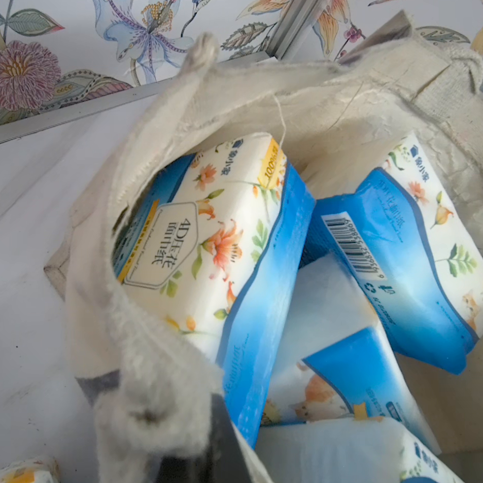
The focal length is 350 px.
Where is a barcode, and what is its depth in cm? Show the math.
Location: (340, 224)
Edge pixels: (333, 214), (370, 274)
Apparent span = √((370 − 333)² + (274 − 214)²) = 70 px
True span ≈ 4.3 cm
Distance = focal length × true span / apparent span = 350 × 4.3 / 70 = 21.5 cm
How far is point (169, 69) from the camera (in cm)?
53.3
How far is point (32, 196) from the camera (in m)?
0.367
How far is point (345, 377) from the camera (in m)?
0.214
